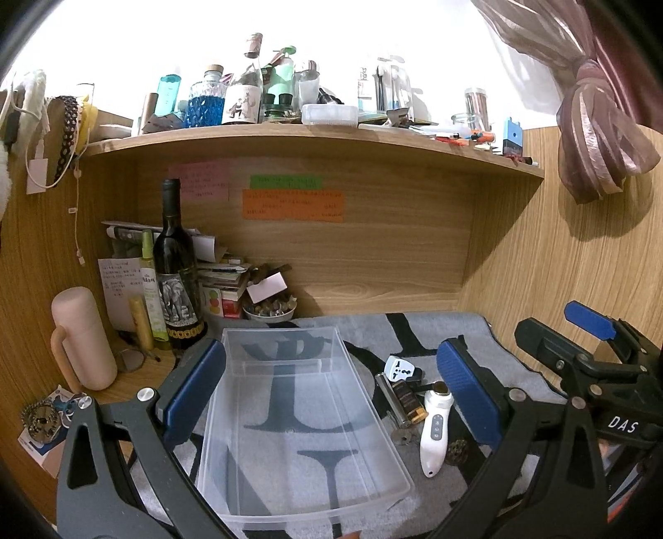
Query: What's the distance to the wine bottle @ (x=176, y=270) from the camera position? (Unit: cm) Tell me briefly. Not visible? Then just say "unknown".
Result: The wine bottle @ (x=176, y=270) sits about 32.1 cm away.
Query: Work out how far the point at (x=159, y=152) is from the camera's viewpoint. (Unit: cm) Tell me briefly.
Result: It's 32.0 cm away.
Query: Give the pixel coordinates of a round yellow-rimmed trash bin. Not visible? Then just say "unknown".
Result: unknown
